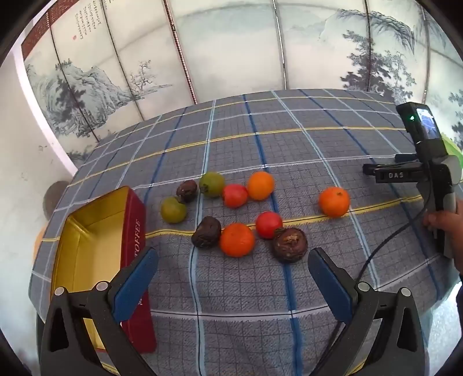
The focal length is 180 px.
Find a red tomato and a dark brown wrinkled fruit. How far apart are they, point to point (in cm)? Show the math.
Red tomato: pixel (269, 221), depth ≈ 19.5 cm
Dark brown wrinkled fruit: pixel (206, 235), depth ≈ 19.8 cm
Difference across the image ≈ 7.2 cm
Depth difference = 19.8 − 19.5 = 0.3 cm
Straight-line distance = √(difference across the image² + depth difference²) = √(7.2² + 0.3²) = 7.2 cm
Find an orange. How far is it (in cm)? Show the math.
Position in the image: (237, 240)
Edge pixels: (219, 239), (254, 239)
Apparent size = 254 − 219 = 35 px
True size ≈ 3.9 cm
Distance from the camera = focal length × true size / apparent size = 180 × 3.9 / 35 = 20.1 cm
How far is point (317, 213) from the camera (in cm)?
21.4
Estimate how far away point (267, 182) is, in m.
0.234
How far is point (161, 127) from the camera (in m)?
0.578
